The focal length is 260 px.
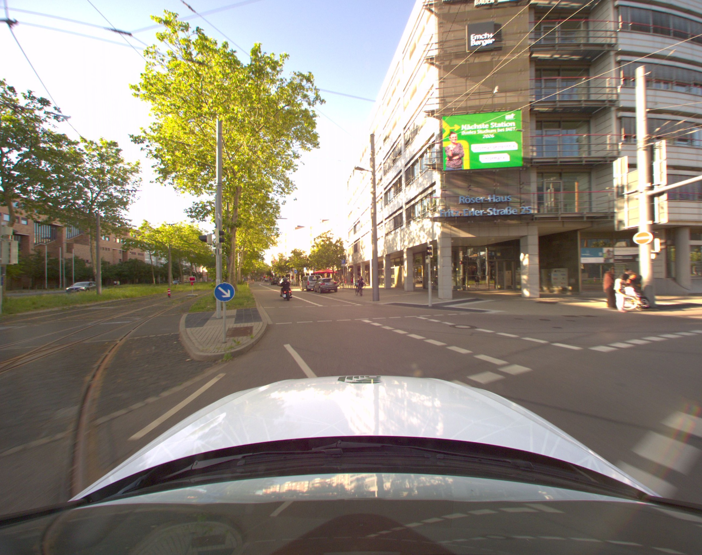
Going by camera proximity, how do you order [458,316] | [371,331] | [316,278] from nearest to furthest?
[371,331] < [458,316] < [316,278]

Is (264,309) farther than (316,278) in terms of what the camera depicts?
No

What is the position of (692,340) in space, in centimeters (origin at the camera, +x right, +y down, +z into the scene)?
(671, 127, 523)

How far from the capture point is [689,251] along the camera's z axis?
66.7ft

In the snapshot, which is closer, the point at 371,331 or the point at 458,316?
the point at 371,331

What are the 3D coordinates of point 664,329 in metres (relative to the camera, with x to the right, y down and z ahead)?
(7.34, 1.27, 6.25)

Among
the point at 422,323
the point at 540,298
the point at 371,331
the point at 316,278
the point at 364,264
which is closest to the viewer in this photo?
the point at 371,331

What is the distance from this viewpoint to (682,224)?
54.0 feet

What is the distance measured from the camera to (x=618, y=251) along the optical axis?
1769cm

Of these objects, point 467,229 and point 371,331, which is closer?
point 371,331

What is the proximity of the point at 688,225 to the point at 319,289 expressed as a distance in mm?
27695

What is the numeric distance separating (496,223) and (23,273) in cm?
7743

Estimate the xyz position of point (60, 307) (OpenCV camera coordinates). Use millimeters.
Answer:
(-16125, 1680, 14324)

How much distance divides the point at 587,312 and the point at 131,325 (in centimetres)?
1568

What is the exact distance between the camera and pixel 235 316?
867 cm

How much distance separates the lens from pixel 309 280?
30.7m

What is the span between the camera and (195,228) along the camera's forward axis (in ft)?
221

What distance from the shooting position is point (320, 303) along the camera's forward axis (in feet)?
42.4

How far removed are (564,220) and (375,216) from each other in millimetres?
11879

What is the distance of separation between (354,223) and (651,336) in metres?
42.2

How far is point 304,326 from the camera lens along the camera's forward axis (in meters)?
6.98

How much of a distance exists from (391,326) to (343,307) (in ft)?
15.8

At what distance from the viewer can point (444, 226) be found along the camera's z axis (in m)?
16.7
